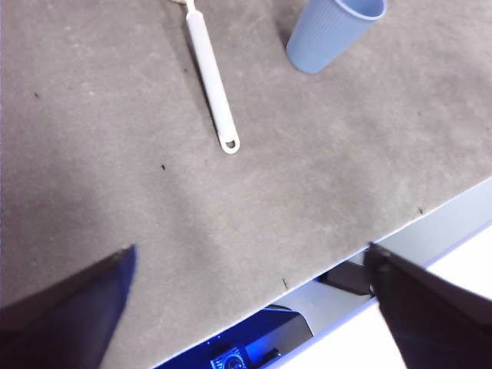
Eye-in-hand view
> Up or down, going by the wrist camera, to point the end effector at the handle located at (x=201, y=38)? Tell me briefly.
Up, in its own frame.
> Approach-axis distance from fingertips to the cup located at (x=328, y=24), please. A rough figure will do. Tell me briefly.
Something like 316 mm.
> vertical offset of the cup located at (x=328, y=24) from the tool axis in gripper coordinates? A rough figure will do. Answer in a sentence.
Go 101 mm up.
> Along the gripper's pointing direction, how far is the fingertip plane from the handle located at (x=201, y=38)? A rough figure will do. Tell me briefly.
Estimated 303 mm.
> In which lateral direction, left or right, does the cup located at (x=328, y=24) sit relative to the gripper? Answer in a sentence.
Pretty sure it's right.
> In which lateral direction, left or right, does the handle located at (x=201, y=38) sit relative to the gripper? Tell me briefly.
Should be left.
